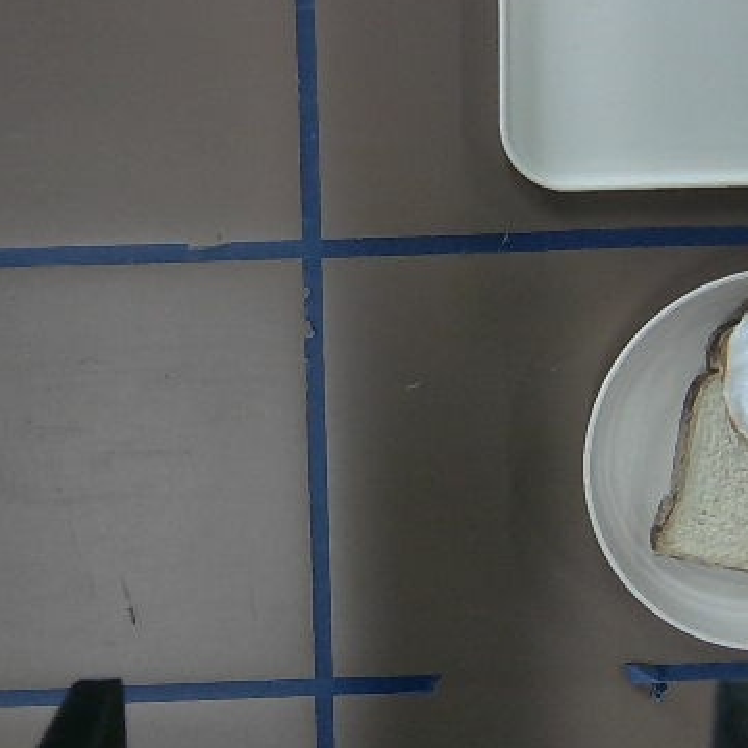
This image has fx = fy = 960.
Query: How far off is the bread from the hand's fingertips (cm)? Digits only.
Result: 39.7
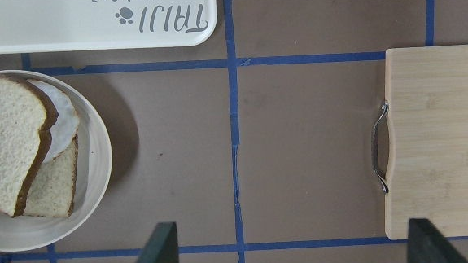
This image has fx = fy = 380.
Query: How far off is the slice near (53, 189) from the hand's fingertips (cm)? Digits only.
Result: 40.2
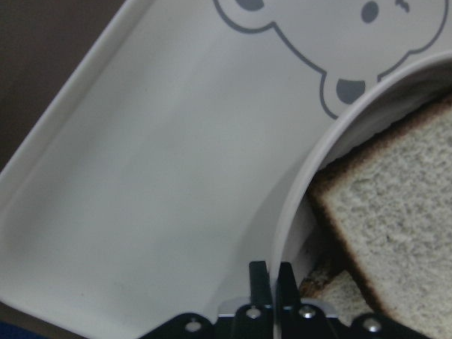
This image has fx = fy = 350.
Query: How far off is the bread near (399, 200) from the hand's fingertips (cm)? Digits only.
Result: 6.9
